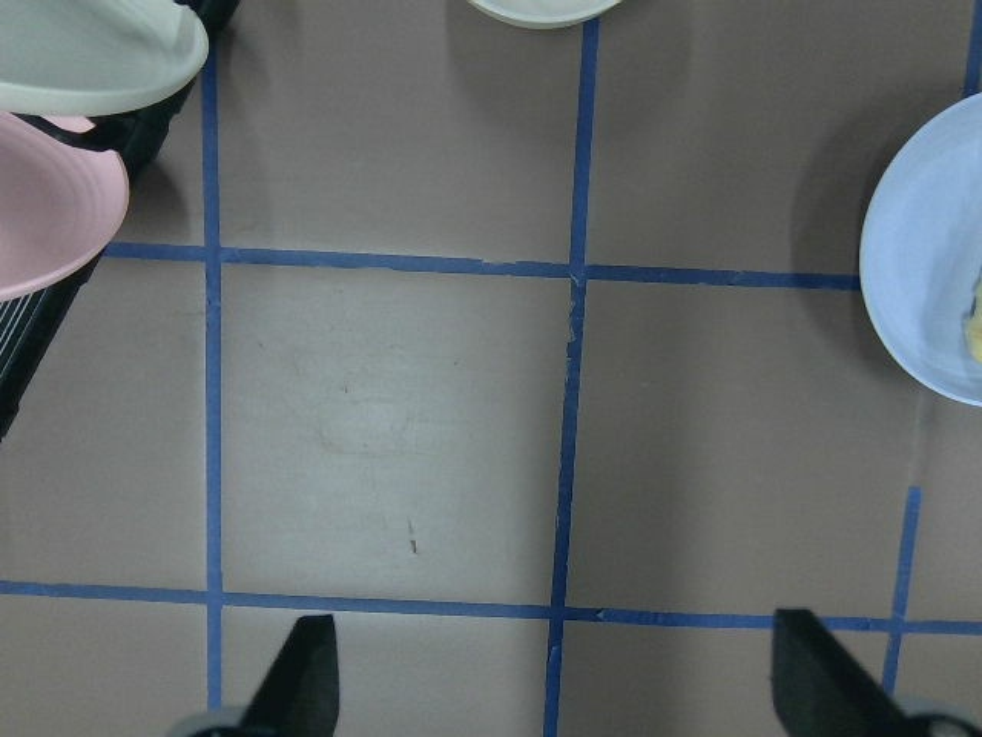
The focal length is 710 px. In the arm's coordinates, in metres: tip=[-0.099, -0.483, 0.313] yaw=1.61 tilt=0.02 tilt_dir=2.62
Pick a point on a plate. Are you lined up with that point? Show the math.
Plate: at (63, 192)
Spot straight below the gripper: (513, 408)
Gap right in the image ≈ -0.267 m
Gap up in the image ≈ 0.144 m
Image right, in the arm's axes = (cos(yaw), sin(yaw)) = (cos(1.61), sin(1.61)) = (-0.039, 0.999)
Image up, in the arm's axes = (-sin(yaw), cos(yaw)) = (-0.999, -0.039)
Move = gap right × image right + gap up × image up = -0.267 × (-0.039, 0.999) + 0.144 × (-0.999, -0.039) = (-0.133, -0.272) m
Target = tip + move = (-0.099, -0.483) + (-0.133, -0.272) = (-0.232, -0.755) m
Length of the move = √((-0.133)² + (-0.272)²) = 0.303 m
Lined up (within 0.02 m)? 0.303 ≥ 0.02, so no
